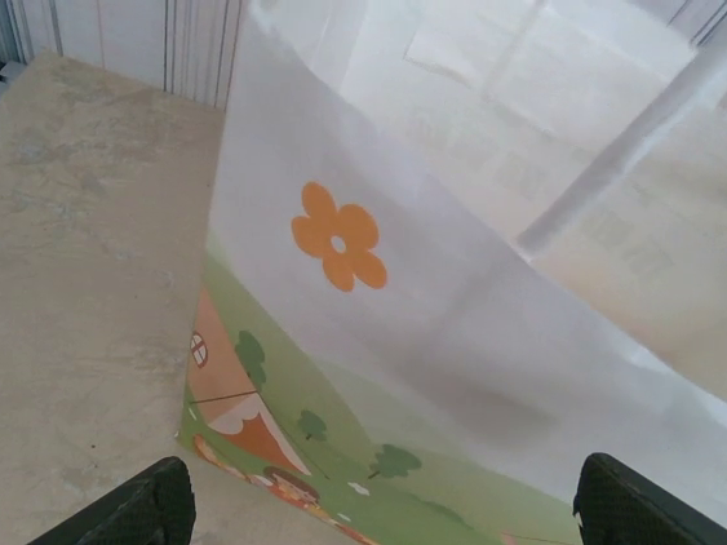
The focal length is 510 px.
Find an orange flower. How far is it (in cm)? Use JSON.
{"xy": [336, 235], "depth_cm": 10.4}
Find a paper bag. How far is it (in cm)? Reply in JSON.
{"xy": [378, 319], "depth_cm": 11.4}
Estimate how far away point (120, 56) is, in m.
0.43
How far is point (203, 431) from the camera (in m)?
0.26
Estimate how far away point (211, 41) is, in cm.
41.9
